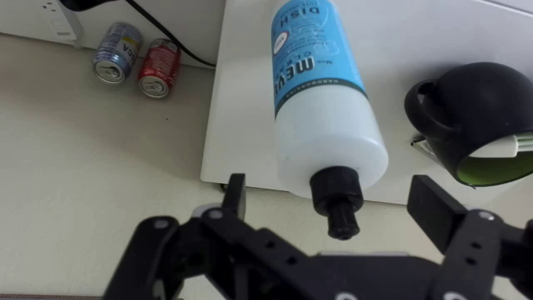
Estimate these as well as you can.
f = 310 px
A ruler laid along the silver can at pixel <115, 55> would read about 12.4 cm.
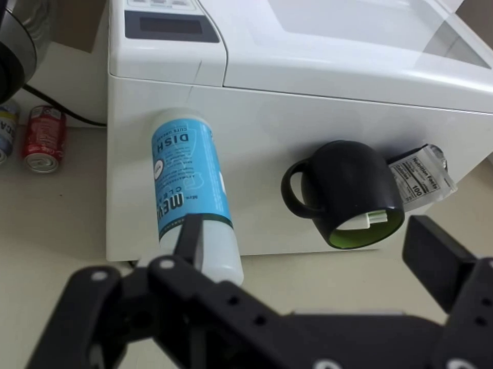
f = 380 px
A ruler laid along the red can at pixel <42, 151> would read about 12.6 cm.
